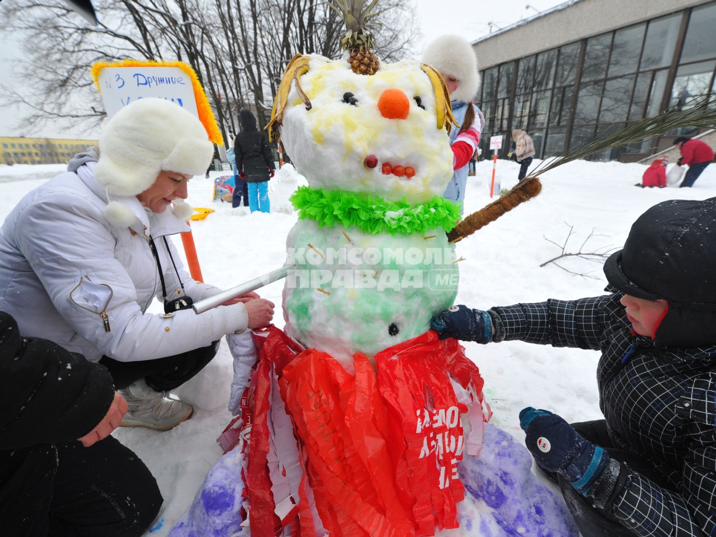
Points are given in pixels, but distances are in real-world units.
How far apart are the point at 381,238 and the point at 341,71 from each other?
22.4 inches

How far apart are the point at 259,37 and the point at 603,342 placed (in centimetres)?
1580

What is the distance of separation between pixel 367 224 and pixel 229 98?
1658cm

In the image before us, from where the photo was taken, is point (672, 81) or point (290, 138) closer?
point (290, 138)

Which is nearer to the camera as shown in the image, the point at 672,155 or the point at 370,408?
the point at 370,408

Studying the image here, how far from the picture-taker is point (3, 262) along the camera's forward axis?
129cm

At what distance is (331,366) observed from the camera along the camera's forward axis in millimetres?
1133

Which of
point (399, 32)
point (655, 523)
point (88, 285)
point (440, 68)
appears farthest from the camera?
point (399, 32)

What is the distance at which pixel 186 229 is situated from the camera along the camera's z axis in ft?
5.43

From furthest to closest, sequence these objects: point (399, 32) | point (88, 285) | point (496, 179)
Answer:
point (399, 32) > point (496, 179) > point (88, 285)

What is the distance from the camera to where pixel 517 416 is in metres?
1.70

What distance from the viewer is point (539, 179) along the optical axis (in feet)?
4.09

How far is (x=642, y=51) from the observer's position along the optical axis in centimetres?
1002

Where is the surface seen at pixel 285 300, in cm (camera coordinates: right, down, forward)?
(-28, 12, 139)

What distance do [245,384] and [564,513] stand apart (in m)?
1.23

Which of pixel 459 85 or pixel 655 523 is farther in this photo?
pixel 459 85

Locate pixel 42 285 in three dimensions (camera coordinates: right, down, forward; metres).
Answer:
(-1.11, 0.06, 1.30)

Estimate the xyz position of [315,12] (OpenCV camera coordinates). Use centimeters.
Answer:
(-152, -946, 1307)

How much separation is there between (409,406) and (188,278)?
132 centimetres

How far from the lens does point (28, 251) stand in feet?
3.99

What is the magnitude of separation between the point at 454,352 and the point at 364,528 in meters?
0.68

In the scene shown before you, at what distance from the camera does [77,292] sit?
117 centimetres

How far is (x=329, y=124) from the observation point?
3.50 feet
